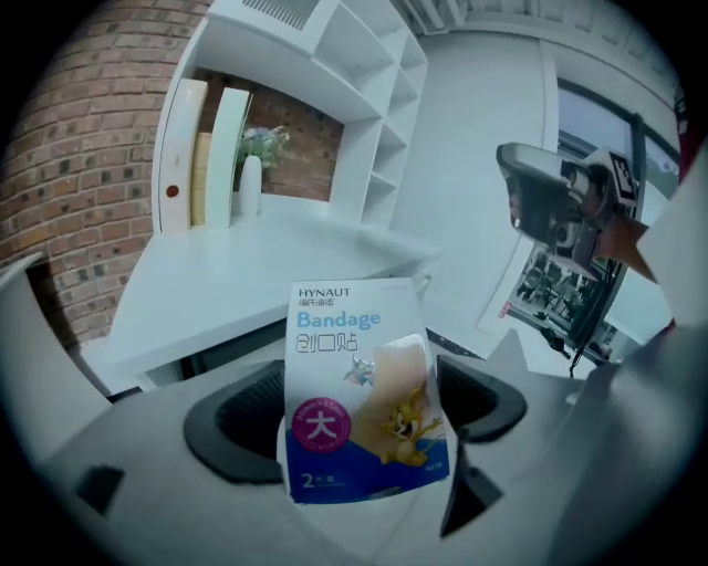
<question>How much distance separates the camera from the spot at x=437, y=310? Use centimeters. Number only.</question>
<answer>119</answer>
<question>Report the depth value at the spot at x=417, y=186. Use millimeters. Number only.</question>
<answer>1041</answer>
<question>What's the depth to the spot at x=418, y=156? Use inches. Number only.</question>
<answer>38</answer>
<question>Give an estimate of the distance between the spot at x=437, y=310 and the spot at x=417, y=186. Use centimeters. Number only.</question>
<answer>92</answer>
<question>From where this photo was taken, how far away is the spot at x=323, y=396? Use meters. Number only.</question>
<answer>0.08</answer>
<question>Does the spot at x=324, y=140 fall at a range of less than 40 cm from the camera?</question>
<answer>no</answer>
